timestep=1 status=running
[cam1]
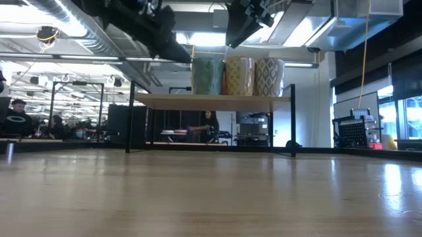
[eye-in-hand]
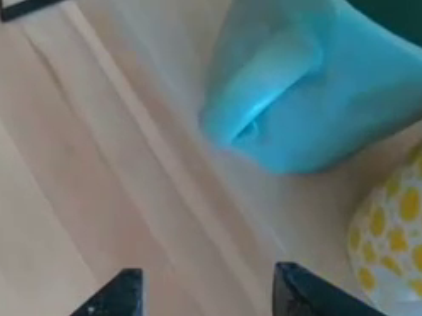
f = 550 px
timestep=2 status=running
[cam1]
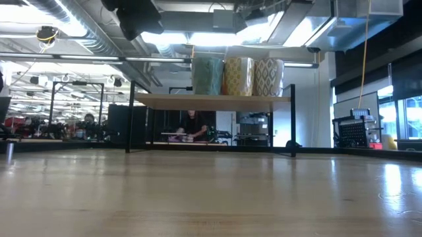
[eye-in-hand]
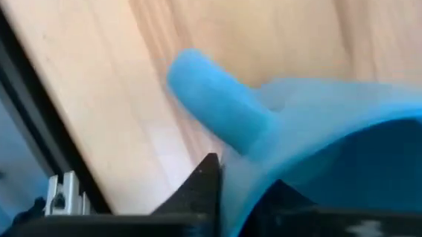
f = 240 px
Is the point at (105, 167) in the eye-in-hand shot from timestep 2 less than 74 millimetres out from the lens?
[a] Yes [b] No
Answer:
[b]
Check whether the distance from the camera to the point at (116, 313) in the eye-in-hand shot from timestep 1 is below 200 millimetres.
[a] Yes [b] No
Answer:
[a]
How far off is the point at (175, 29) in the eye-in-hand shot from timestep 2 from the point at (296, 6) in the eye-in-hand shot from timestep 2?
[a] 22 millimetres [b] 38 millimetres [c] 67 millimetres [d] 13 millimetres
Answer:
[c]
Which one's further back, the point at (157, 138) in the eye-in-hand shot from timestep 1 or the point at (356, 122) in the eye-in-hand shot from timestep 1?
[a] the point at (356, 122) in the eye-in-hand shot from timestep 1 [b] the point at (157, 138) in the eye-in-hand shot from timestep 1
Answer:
[b]
